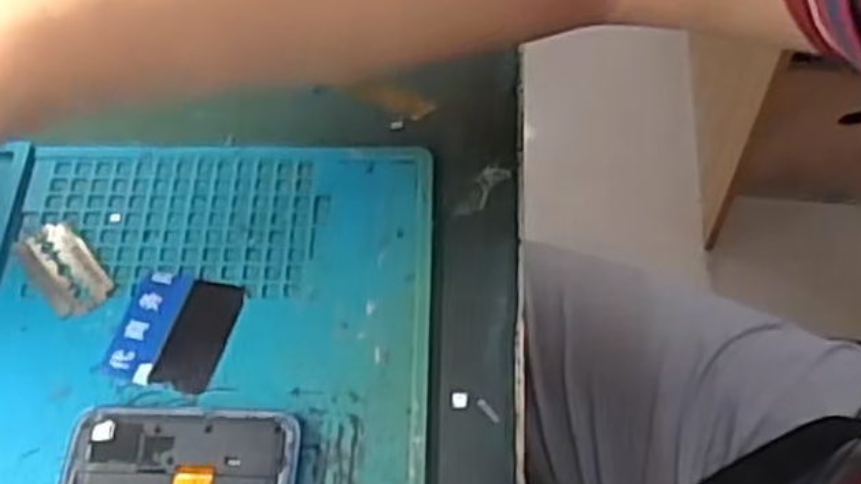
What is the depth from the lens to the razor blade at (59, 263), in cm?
36.2
